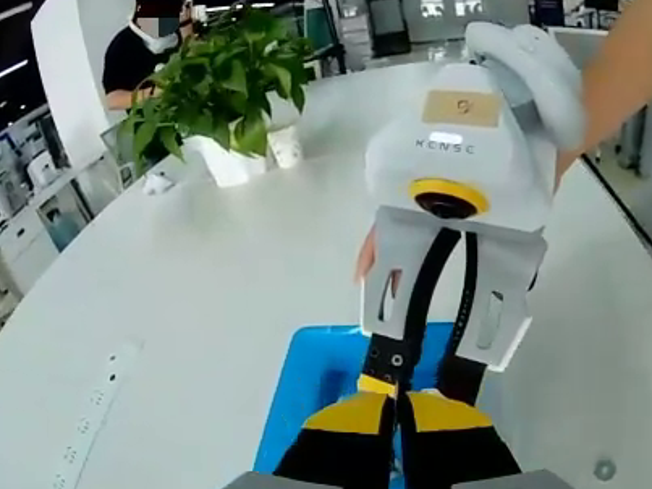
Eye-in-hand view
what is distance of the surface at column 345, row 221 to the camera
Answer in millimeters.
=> 449 millimeters.
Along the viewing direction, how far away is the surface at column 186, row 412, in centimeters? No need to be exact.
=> 27 centimeters.
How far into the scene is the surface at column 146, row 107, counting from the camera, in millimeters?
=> 522 millimeters.
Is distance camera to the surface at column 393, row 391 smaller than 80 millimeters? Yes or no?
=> No.
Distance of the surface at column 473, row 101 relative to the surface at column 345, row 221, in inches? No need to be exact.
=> 14 inches.
